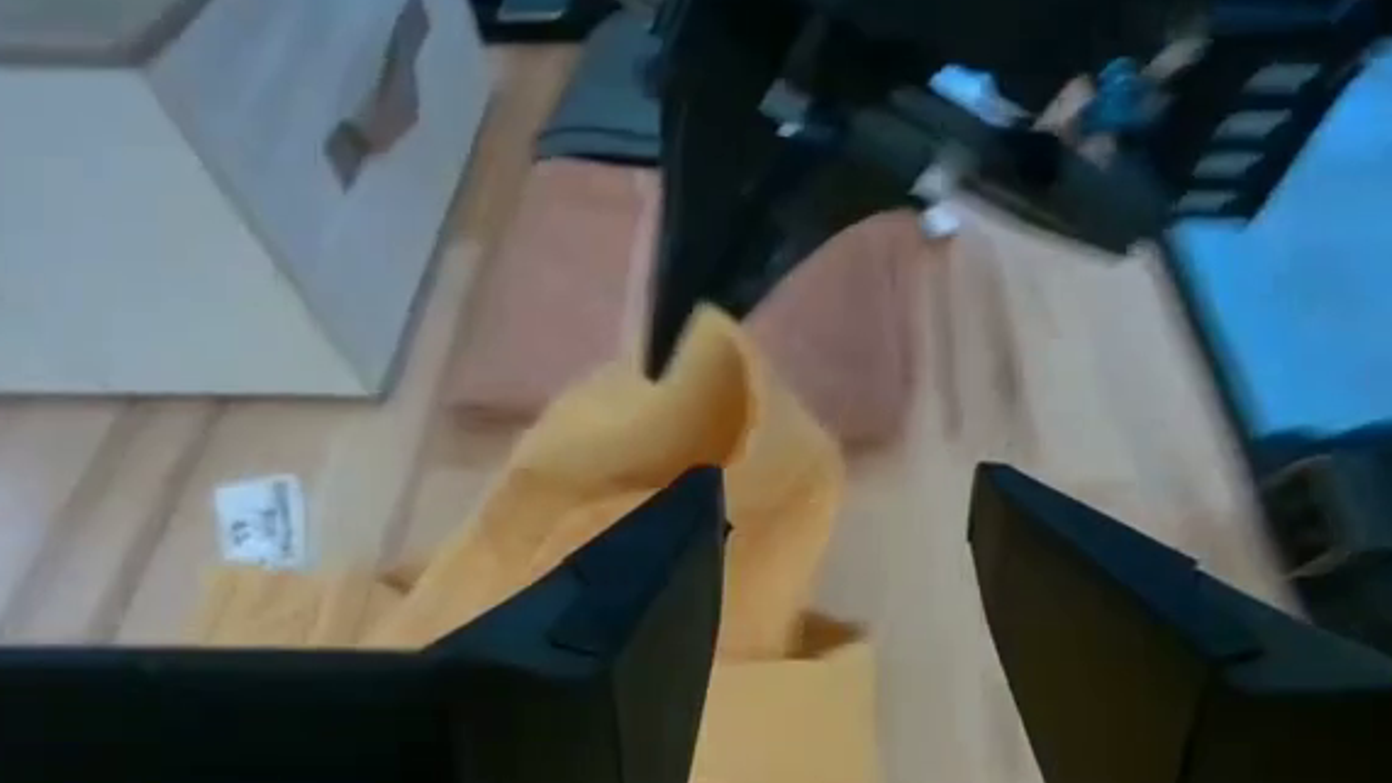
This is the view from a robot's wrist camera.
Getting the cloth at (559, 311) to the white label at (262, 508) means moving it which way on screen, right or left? left
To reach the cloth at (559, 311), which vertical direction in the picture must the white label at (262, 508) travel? up
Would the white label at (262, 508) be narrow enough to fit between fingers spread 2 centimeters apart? no
